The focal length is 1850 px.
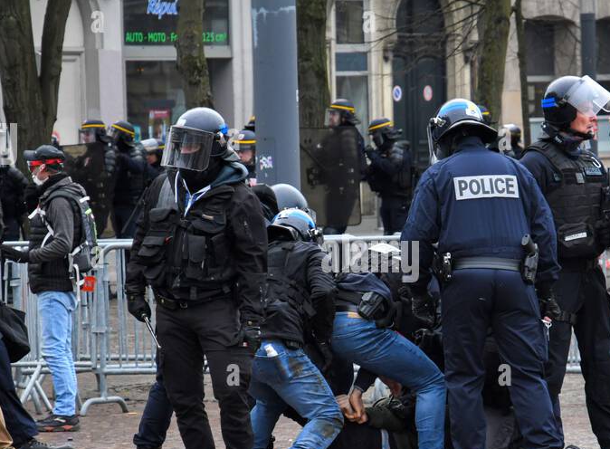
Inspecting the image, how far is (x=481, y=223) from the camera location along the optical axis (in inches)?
338

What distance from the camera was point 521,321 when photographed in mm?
8599

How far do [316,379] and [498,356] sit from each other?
35.0 inches

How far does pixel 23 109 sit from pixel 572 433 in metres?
10.7

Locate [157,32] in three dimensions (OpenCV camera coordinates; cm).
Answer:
(-272, -355, 3445)

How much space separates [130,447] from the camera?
1108 cm

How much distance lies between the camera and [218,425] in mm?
11750

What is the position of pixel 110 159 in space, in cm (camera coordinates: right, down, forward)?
(-223, -74, 2133)

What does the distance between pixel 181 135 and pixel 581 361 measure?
2239 millimetres

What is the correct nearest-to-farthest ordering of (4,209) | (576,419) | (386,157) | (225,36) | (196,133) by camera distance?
(196,133) < (576,419) < (4,209) < (386,157) < (225,36)

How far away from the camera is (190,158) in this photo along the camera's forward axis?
8551mm

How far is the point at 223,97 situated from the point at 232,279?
89.1 ft

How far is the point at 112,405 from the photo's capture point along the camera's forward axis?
43.4 feet

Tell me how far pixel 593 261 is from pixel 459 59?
30.2 meters

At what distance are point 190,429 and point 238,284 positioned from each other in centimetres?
73

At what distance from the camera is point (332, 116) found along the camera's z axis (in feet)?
70.9

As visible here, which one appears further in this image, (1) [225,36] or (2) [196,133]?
(1) [225,36]

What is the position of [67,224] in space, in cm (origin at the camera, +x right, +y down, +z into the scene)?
(-145, 0, 1131)

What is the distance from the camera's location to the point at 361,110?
123 ft

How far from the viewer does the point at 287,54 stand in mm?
11101

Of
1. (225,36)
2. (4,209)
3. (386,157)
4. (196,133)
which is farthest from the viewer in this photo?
(225,36)

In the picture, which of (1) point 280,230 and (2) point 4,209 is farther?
(2) point 4,209

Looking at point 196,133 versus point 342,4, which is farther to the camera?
point 342,4
